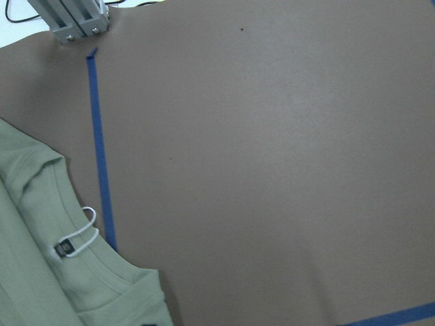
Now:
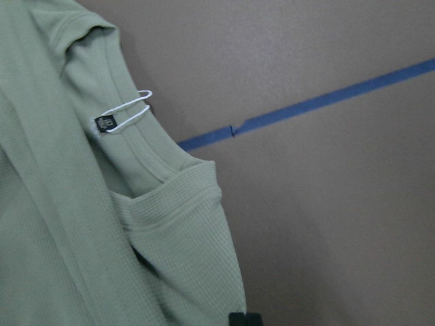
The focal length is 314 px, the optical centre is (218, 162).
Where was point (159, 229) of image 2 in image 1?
out of view
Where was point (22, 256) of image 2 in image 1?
out of view
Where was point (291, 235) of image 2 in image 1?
out of view
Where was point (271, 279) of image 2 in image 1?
out of view
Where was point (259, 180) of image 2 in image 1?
out of view
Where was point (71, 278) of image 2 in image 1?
out of view
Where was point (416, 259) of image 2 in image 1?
out of view
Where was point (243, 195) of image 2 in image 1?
out of view
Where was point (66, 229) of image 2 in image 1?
out of view
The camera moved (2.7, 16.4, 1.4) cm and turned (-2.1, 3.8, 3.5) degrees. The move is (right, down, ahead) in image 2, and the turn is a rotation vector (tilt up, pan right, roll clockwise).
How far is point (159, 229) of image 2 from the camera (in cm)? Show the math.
In image 1: out of view, so can't triangulate
Depth by eye: about 20.6 cm
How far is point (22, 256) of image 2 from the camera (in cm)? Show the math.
In image 1: out of view, so can't triangulate
Depth by eye: about 23.4 cm
